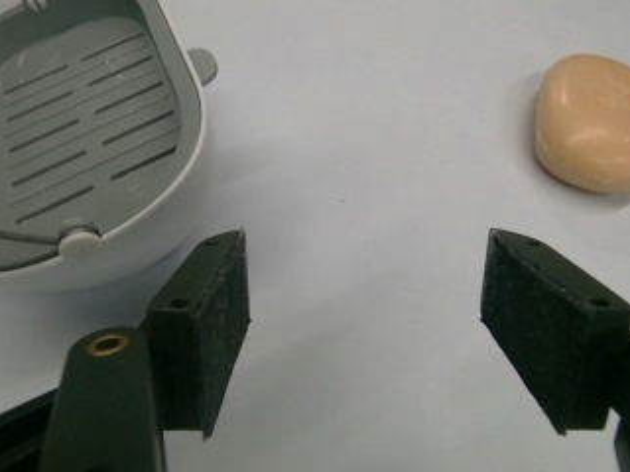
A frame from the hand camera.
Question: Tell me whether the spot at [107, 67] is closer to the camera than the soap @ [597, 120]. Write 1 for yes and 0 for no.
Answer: 1

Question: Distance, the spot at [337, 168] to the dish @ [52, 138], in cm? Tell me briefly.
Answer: roughly 11 cm

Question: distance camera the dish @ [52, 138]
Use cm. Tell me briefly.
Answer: Roughly 15 cm.

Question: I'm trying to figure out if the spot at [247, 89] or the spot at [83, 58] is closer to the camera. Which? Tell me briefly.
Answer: The spot at [83, 58] is closer.

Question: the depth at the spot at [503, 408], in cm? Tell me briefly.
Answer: Depth: 14 cm.

